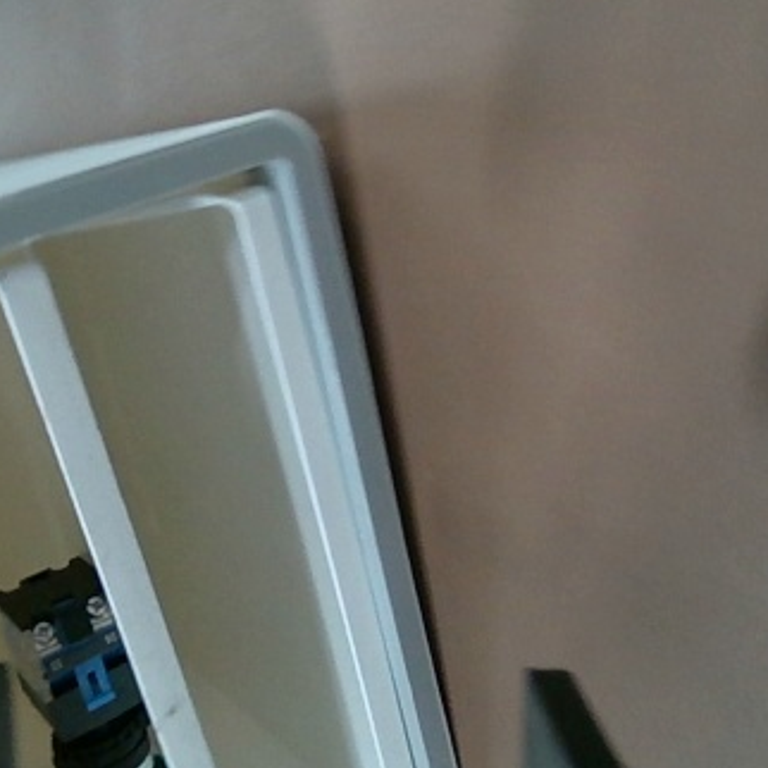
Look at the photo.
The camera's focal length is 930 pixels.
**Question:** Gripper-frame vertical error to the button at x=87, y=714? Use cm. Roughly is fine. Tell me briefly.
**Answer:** It's 4 centimetres down in the gripper's frame.

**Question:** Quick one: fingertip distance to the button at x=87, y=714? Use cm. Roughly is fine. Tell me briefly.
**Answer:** Approximately 12 centimetres.

